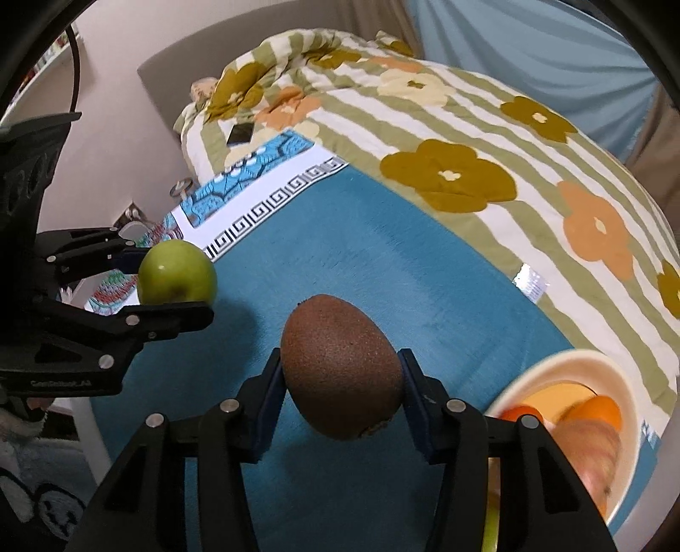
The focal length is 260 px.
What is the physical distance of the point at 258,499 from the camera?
0.468 ft

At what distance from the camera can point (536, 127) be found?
52.3cm

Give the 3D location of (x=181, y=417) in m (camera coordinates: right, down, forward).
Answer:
(-0.139, 0.110, 0.177)

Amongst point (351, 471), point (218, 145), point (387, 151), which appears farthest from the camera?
point (218, 145)

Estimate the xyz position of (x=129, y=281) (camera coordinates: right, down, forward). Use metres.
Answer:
(-0.268, -0.011, 0.251)

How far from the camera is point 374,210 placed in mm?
236

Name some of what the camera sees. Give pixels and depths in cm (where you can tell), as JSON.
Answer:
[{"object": "brown kiwi", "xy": [342, 378], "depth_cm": 9.0}, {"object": "bowl", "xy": [612, 382]}, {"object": "apple", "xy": [176, 271], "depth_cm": 12.3}]

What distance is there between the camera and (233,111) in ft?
2.364

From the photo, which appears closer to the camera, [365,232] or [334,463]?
[334,463]

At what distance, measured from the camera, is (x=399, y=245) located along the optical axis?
21.7cm

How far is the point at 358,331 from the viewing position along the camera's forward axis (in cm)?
10.1

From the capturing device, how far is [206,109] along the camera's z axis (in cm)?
74.3

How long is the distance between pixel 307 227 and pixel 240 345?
0.121 metres

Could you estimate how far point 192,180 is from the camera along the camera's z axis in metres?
1.067

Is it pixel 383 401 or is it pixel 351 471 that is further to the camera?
pixel 351 471

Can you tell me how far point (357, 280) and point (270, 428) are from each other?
14.5 centimetres

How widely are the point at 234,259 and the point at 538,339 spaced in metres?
0.279

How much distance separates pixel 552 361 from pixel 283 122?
868 mm
